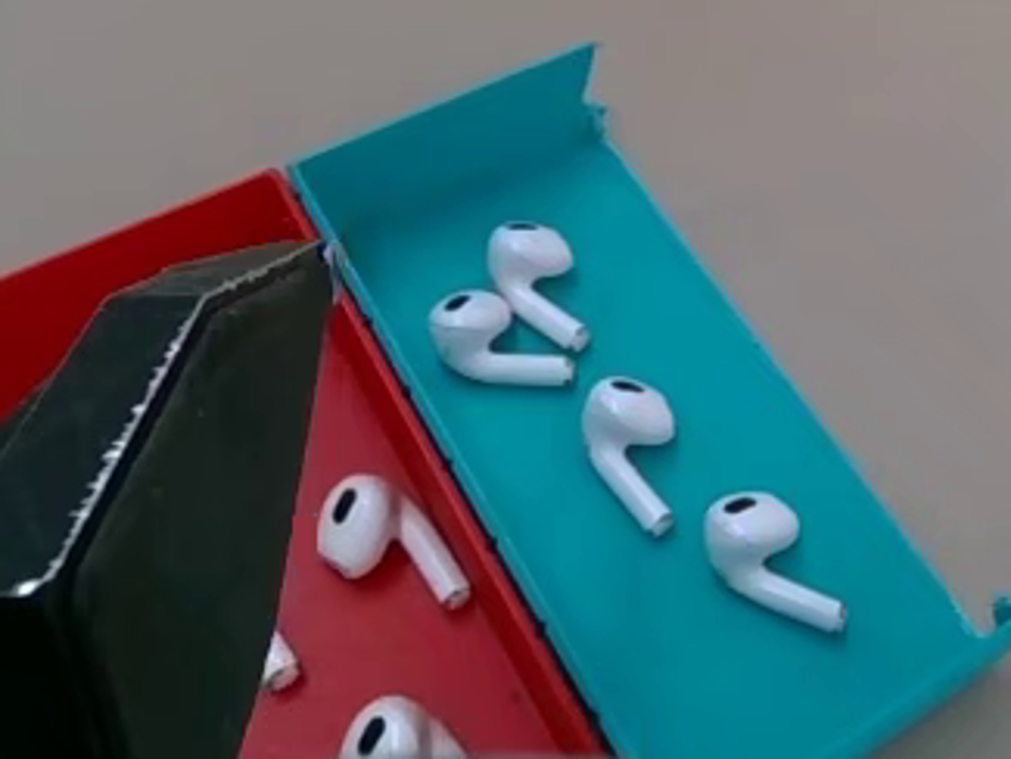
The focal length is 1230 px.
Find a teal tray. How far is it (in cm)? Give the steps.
Location: (748, 707)
Endpoints: (387, 128), (880, 746)
Apparent size = √((880 − 387)² + (746 − 128)²) = 791 px
Physical size ≈ 15.2 cm
Distance from the camera = focal length × physical size / apparent size = 1230 × 15.2 / 791 = 23.6 cm
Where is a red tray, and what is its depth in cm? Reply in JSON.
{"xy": [368, 639], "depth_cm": 21.6}
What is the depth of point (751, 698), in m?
0.218
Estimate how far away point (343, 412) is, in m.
0.243
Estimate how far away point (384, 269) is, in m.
0.265
